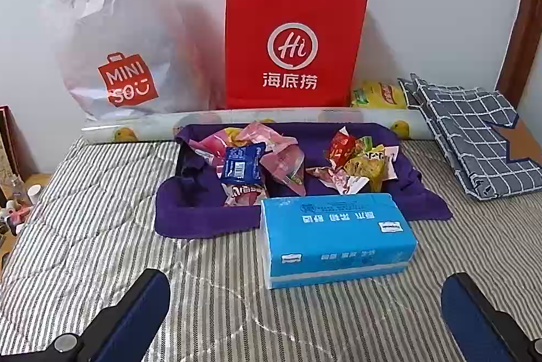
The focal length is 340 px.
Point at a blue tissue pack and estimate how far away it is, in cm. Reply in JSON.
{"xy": [331, 237], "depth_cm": 32.9}
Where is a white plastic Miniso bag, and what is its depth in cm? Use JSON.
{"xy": [127, 59], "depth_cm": 46.0}
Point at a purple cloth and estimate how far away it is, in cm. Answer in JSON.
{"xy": [191, 210], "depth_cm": 36.9}
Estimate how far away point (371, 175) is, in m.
0.428
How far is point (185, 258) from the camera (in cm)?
35.8
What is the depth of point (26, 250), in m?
0.317
